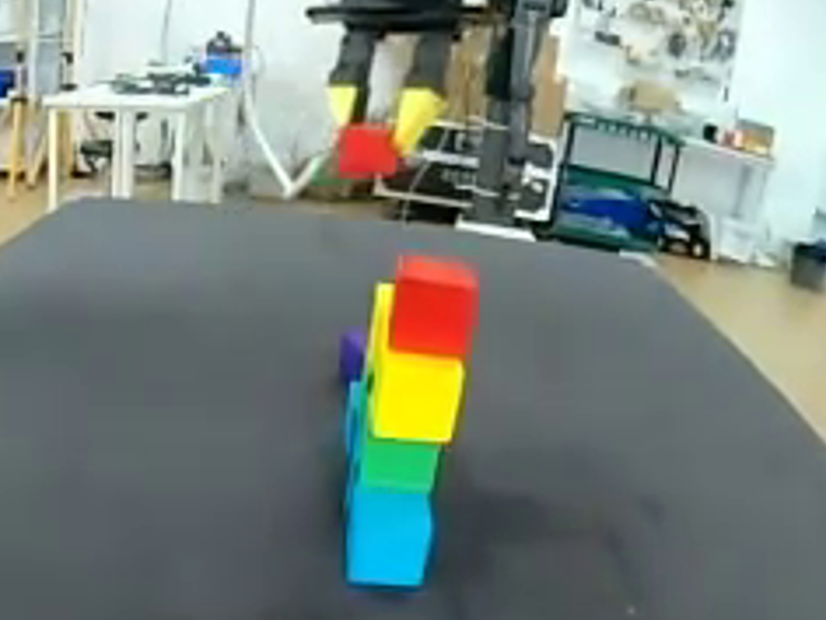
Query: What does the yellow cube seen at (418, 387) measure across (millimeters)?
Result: About 33mm
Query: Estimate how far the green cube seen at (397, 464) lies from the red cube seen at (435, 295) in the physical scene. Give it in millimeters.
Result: About 67mm
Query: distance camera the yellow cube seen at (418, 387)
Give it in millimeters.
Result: About 277mm
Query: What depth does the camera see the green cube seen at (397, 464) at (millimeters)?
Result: About 288mm
